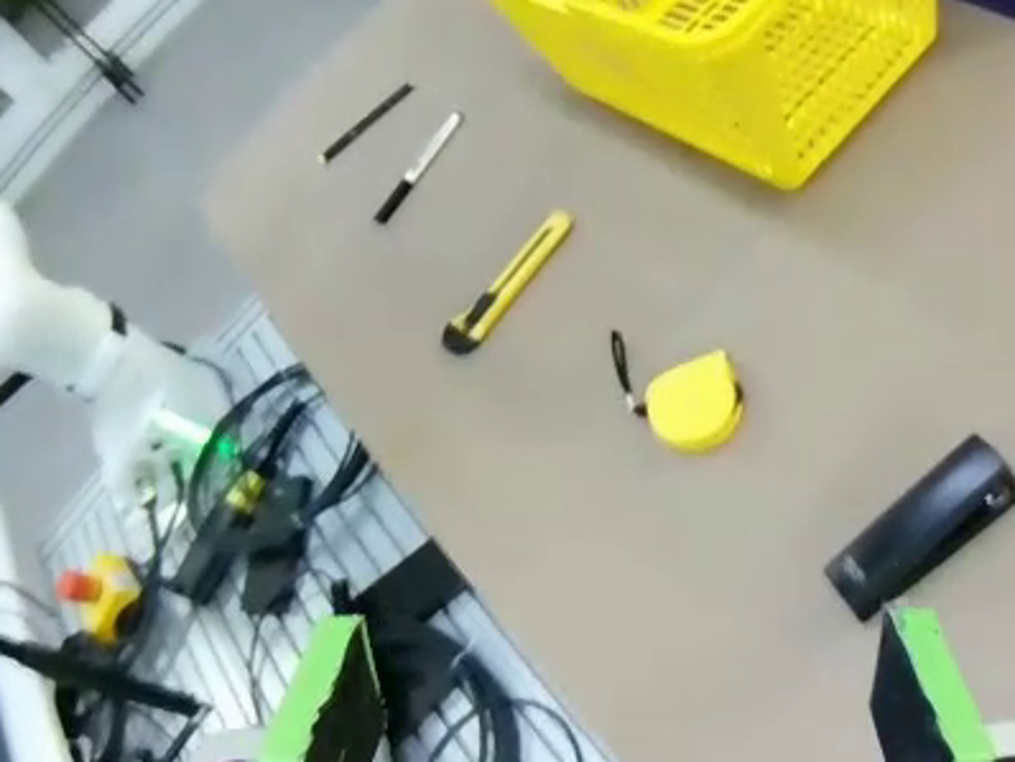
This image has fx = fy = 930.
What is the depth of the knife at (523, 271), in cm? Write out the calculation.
Actual size: about 14.5 cm
Edges: (448, 351), (573, 219)
Apparent size = sqrt((573 - 448)^2 + (351 - 219)^2) = 182 px
Depth = focal length * actual size / apparent size = 930 * 14.5 / 182 = 74.1 cm
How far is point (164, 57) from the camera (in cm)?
368.9
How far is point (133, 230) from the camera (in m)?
2.94
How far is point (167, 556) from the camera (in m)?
0.94
